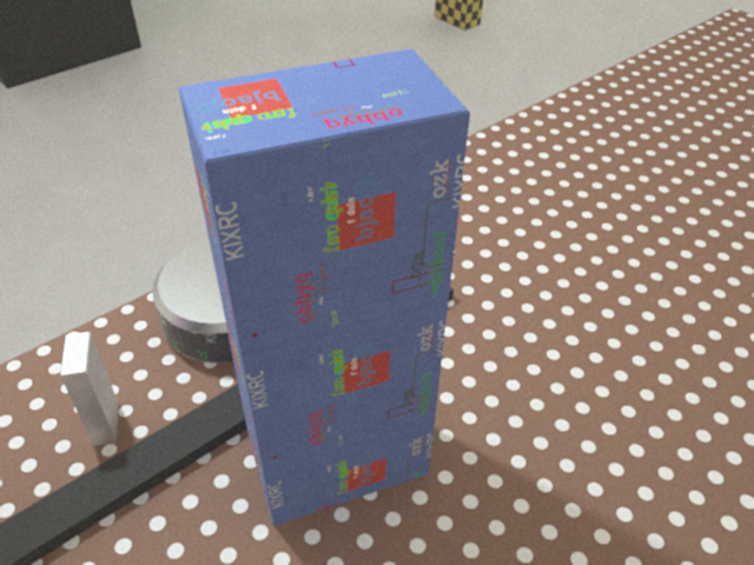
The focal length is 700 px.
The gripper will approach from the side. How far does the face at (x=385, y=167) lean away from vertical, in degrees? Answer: 0
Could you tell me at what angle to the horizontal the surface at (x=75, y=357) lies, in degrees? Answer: 0
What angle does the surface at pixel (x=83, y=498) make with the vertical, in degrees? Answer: 90
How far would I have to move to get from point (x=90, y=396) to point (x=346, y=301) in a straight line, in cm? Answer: 17.1
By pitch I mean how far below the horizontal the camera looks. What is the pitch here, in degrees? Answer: 44
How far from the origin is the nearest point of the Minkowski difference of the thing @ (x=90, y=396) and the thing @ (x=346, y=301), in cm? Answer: 7.4
